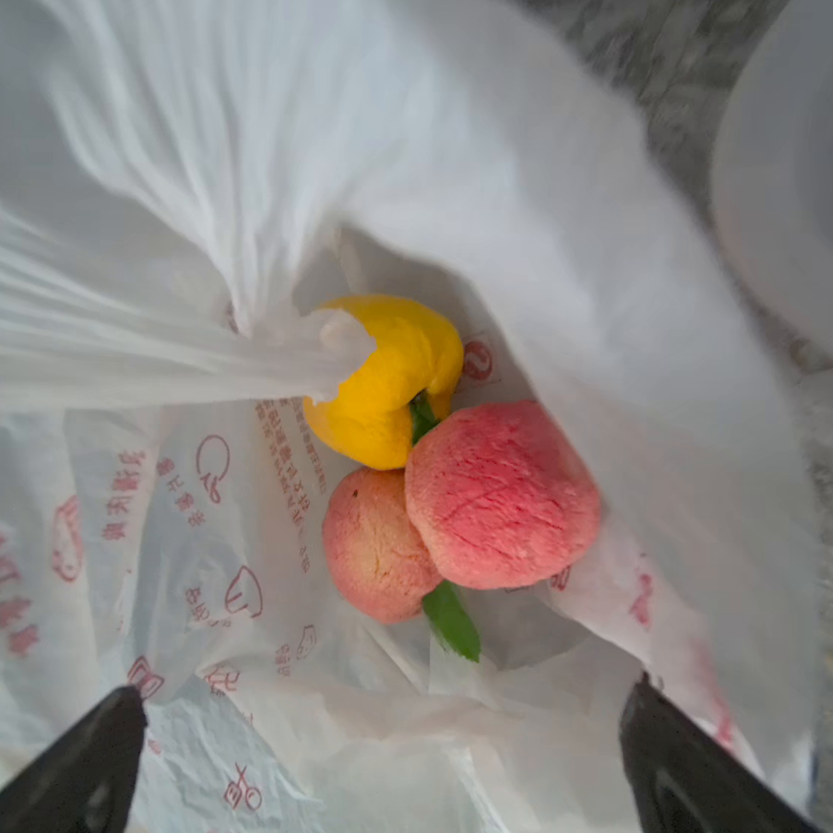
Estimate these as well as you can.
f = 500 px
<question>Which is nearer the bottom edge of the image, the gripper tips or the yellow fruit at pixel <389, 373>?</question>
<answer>the gripper tips</answer>
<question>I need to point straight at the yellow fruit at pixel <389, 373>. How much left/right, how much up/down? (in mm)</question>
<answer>left by 1 mm, up by 29 mm</answer>
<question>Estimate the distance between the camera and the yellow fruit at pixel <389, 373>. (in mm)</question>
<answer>171 mm</answer>
